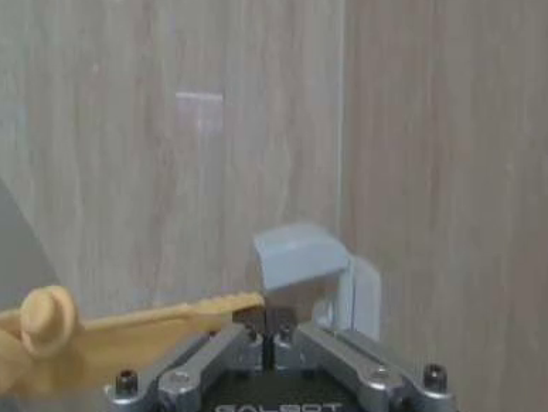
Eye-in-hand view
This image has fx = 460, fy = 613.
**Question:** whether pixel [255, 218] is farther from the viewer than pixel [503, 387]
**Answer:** Yes.

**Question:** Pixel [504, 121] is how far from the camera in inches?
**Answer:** Approximately 15.5 inches.

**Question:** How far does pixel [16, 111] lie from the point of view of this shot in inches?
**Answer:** Approximately 24.0 inches.

